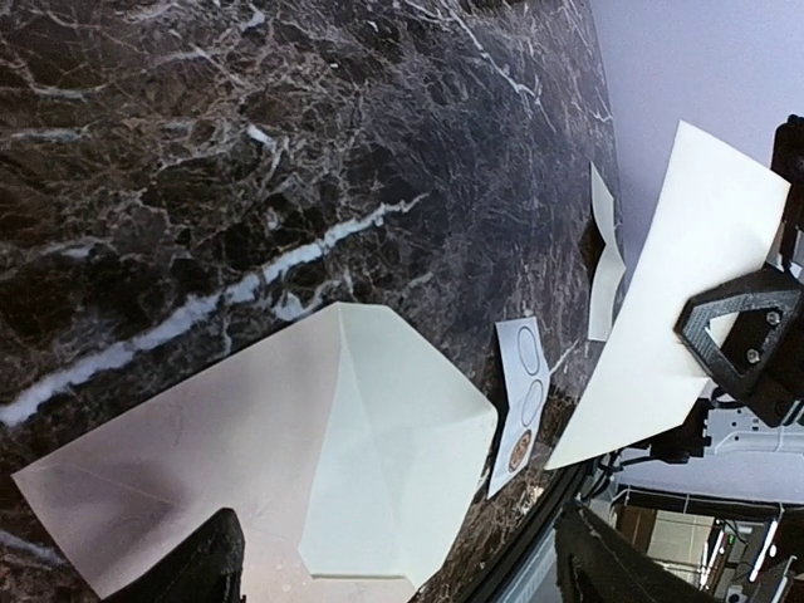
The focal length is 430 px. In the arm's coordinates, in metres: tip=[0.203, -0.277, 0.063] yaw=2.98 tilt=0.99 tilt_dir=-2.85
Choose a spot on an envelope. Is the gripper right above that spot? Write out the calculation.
Envelope: at (721, 201)
Going straight down, the gripper lands at: (269, 476)
Error right in the image ≈ 0.097 m
Error up in the image ≈ 0.087 m
Image right, in the arm's axes = (cos(yaw), sin(yaw)) = (cos(2.98), sin(2.98)) = (-0.987, 0.161)
Image up, in the arm's axes = (-sin(yaw), cos(yaw)) = (-0.161, -0.987)
Move = error right × image right + error up × image up = 0.097 × (-0.987, 0.161) + 0.087 × (-0.161, -0.987) = (-0.110, -0.070) m
Goal = tip + move = (0.203, -0.277) + (-0.110, -0.070) = (0.093, -0.347) m
Distance to move = √((-0.110)² + (-0.070)²) = 0.130 m
Lined up (within 0.02 m)? 0.130 ≥ 0.02, so no
